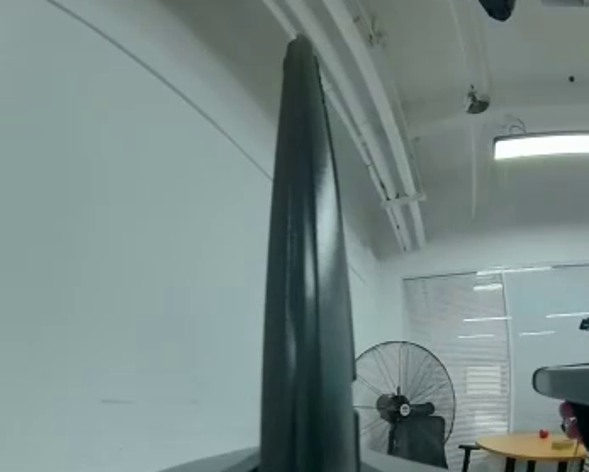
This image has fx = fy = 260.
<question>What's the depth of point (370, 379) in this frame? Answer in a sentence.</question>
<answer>The depth is 3.9 feet.</answer>
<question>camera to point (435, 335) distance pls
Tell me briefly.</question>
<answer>Estimated at 7.8 feet.</answer>
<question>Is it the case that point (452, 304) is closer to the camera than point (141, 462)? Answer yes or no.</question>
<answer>No.</answer>
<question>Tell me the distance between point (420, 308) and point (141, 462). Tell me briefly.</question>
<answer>About 9.2 feet apart.</answer>
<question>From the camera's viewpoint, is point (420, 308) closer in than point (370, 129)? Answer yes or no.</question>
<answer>No.</answer>
